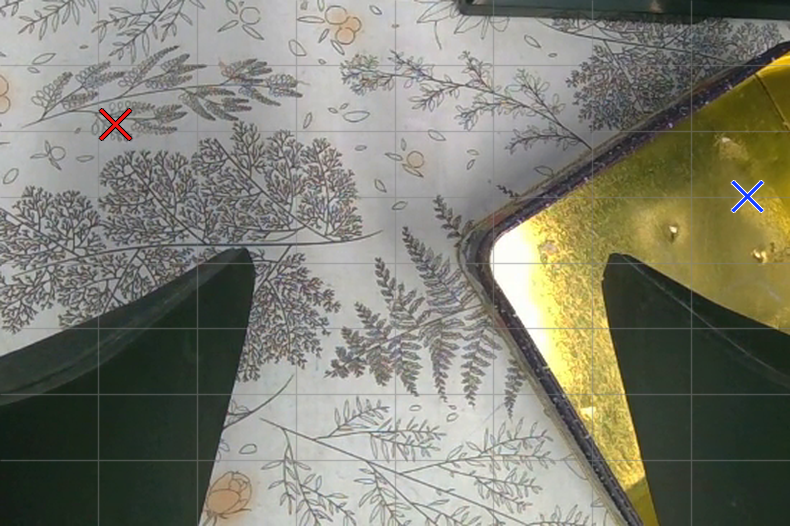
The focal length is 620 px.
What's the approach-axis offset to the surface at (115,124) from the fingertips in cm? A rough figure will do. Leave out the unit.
10
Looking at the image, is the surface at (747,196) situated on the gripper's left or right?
right
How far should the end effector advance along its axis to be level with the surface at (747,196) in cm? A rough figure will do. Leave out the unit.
10
